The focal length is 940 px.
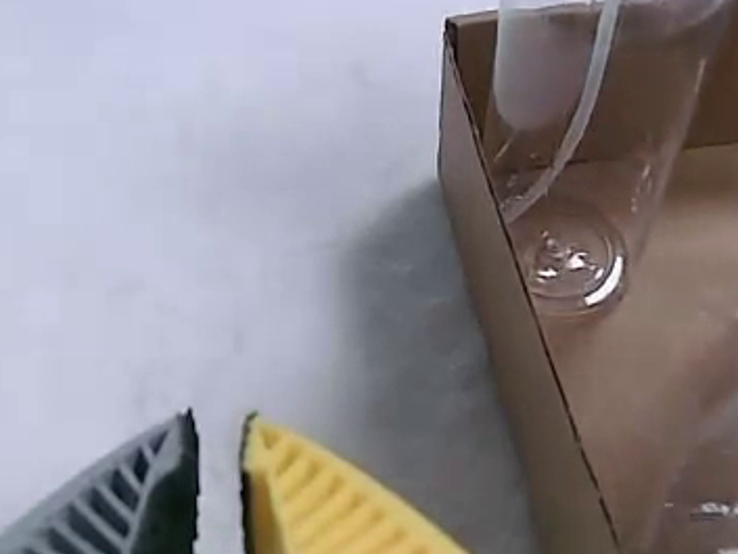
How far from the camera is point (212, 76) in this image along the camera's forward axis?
294 millimetres

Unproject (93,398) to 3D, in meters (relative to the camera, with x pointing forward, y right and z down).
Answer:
(0.224, -0.067, 0.030)

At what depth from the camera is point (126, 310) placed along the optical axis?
239 mm

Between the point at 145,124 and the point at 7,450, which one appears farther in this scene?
the point at 145,124

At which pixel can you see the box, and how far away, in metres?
(509, 304), 0.193 metres

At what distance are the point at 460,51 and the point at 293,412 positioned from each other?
0.093m

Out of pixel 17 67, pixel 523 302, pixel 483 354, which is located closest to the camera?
pixel 523 302

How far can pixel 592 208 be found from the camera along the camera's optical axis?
21.2cm

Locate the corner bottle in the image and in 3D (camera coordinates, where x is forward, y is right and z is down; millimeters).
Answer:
(613,49), at (180, 45, -42)

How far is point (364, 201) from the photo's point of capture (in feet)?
0.846

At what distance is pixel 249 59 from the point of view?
0.297 metres

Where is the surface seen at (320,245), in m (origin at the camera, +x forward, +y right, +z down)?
(0.250, -0.013, -0.008)

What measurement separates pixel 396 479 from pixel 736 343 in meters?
0.084

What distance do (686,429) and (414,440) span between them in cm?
5.8

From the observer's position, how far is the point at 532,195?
0.698 feet

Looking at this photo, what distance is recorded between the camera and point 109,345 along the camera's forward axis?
0.233m

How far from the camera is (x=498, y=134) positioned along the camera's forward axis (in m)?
0.207

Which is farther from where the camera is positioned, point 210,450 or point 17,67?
point 17,67

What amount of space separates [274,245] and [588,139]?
0.090 m
